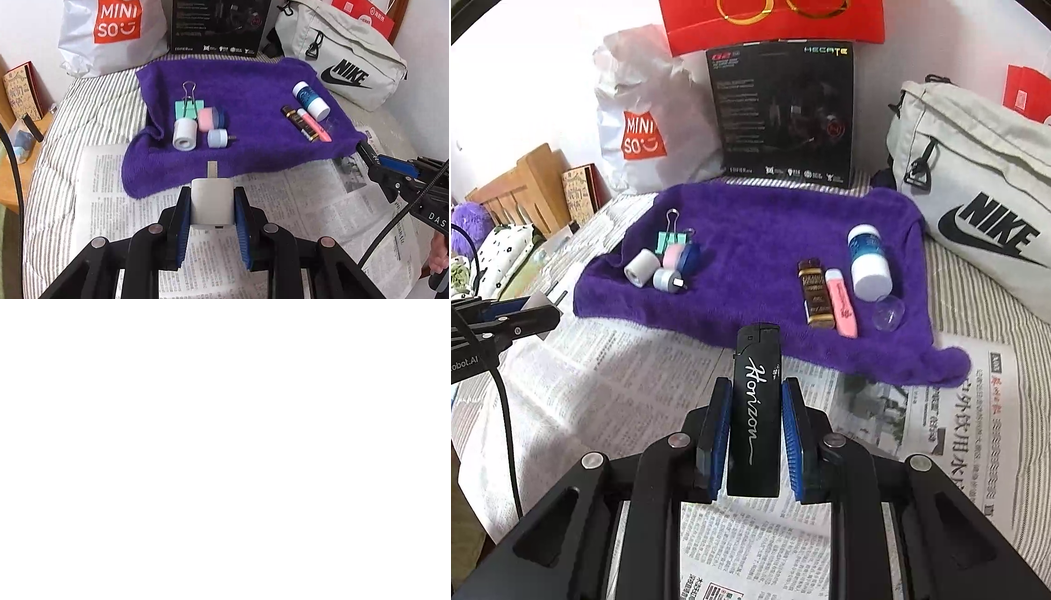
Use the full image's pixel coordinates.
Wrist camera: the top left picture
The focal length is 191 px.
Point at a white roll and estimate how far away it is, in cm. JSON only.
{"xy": [184, 135], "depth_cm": 22.2}
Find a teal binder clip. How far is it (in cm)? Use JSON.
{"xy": [185, 107], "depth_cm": 26.5}
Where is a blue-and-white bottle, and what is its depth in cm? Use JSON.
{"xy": [311, 101], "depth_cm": 29.6}
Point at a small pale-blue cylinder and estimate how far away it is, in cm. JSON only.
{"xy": [217, 138], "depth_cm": 23.2}
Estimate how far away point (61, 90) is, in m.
0.478
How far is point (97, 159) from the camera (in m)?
0.216
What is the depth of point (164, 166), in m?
0.195
